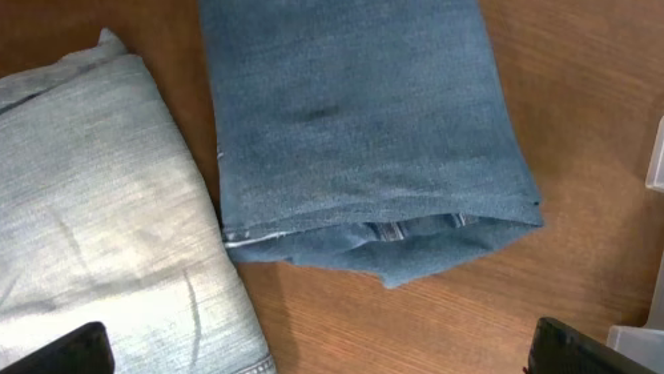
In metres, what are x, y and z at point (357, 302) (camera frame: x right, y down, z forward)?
(0.017, 0.081, 0.301)

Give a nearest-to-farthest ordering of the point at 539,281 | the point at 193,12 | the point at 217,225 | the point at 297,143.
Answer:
the point at 297,143, the point at 217,225, the point at 539,281, the point at 193,12

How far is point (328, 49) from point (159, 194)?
0.141 m

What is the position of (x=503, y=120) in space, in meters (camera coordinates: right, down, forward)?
(0.110, -0.043, 0.279)

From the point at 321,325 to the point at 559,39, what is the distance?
0.920ft

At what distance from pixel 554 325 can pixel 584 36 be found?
0.323 metres

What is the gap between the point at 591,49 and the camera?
0.334m

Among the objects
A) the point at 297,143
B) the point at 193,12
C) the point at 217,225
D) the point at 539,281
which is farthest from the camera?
the point at 193,12

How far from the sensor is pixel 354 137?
0.257 meters

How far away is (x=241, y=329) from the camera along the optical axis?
0.888 ft

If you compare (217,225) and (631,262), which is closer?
(217,225)

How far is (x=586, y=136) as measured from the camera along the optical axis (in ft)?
1.060

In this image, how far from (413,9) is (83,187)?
9.30 inches

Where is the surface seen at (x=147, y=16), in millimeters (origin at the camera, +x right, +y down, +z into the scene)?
(-143, -131, 330)

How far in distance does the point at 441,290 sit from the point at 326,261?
0.086m

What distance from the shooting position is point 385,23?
27.5cm

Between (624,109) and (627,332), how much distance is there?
0.161 meters

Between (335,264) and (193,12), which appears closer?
(335,264)

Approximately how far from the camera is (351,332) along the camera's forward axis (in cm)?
29.8

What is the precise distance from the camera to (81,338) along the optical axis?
8.4 cm

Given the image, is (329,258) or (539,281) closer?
(329,258)

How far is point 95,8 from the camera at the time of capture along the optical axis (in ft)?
1.084

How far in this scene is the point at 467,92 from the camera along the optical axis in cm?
27.4
